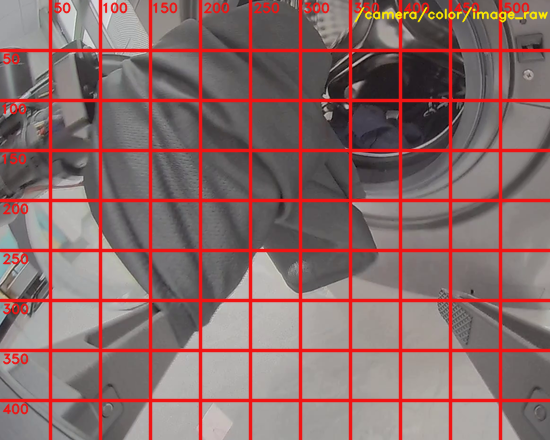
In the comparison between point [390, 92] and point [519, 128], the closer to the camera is point [519, 128].
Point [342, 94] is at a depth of 55.1 cm.
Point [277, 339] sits 58.9 cm from the camera.
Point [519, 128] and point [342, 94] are 48.0 cm apart.
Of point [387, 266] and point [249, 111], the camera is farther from point [387, 266].
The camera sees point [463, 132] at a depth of 17.4 cm.
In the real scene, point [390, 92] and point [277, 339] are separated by 64.4 cm, point to point.
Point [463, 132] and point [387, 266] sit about 33.7 cm from each other.
